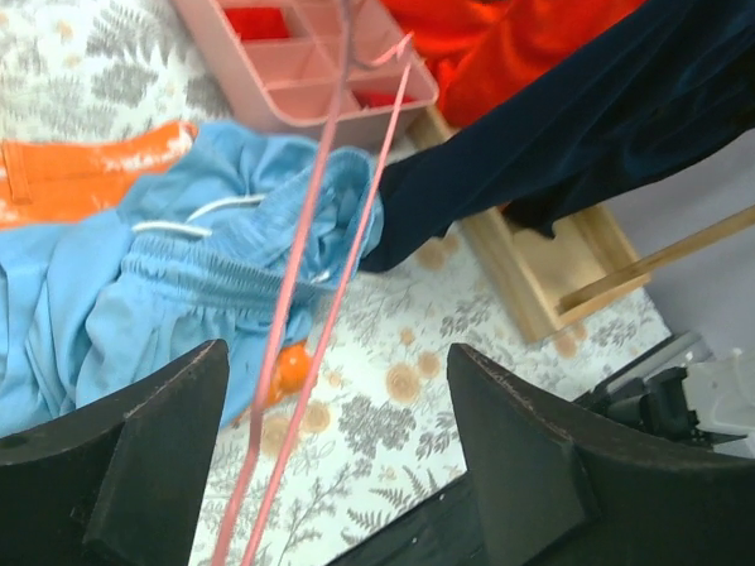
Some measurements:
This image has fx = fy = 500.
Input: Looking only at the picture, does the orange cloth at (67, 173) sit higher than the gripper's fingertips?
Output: yes
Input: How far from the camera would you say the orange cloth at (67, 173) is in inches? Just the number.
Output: 16.6
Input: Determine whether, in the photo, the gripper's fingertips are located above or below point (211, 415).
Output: above
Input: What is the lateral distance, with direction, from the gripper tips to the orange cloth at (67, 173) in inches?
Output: left by 9.3
